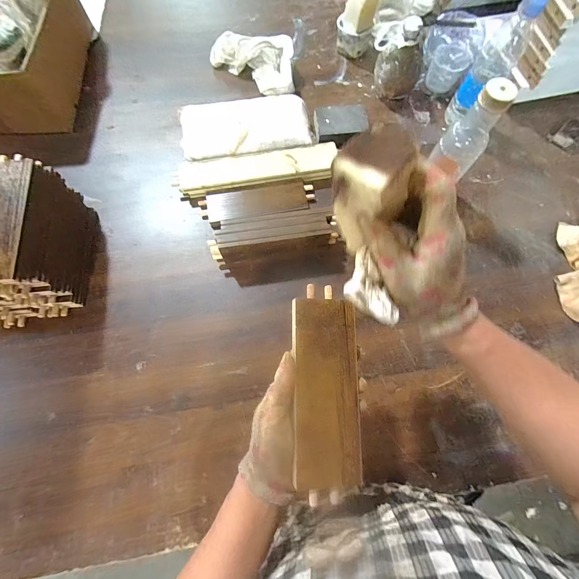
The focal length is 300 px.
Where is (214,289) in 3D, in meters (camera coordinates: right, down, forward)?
(-0.126, 0.001, 0.510)

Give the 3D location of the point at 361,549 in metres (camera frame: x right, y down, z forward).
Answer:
(0.052, 0.188, 0.222)

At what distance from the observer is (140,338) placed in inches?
18.97

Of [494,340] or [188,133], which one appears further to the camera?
[188,133]

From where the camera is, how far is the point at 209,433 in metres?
0.446

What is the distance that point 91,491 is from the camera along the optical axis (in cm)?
41.7

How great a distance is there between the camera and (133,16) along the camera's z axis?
0.688 m

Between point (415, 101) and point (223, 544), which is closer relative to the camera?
point (223, 544)

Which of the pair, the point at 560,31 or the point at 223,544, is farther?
the point at 560,31

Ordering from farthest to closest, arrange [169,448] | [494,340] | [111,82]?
1. [111,82]
2. [169,448]
3. [494,340]

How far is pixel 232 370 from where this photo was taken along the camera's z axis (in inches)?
18.71

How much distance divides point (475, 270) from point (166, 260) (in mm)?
530

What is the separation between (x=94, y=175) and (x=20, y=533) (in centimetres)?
55.1

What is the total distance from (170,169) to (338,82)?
39.3cm

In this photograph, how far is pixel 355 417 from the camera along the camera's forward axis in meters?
0.303

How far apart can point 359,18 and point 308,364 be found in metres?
0.677

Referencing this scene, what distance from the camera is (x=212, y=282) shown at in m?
0.512

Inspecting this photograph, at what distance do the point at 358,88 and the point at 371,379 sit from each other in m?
0.583

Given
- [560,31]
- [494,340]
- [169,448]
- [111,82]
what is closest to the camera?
[494,340]

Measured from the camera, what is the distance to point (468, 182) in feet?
1.885

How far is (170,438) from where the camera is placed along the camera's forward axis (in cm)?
43.9

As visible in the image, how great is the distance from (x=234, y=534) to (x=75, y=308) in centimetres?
40.5

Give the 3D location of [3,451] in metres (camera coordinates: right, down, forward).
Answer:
(-0.406, 0.229, 0.434)
